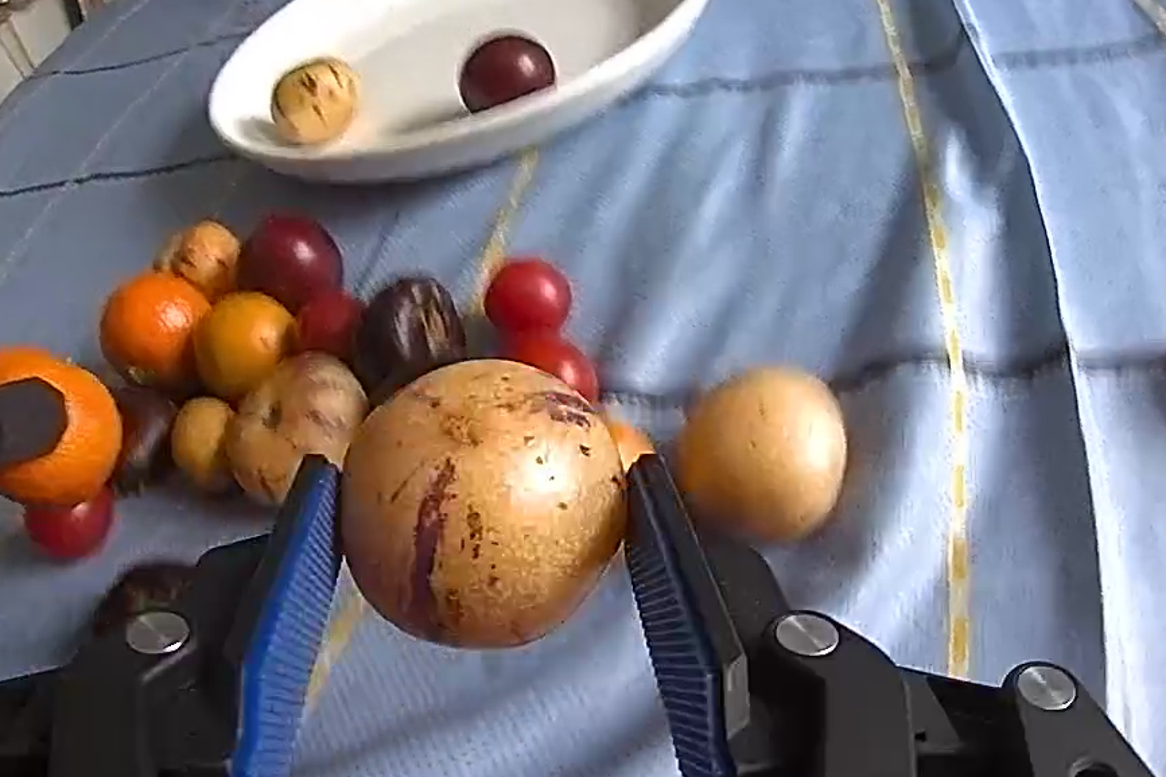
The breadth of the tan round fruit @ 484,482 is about 0.04 meters.
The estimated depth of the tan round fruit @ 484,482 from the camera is 0.11 meters.
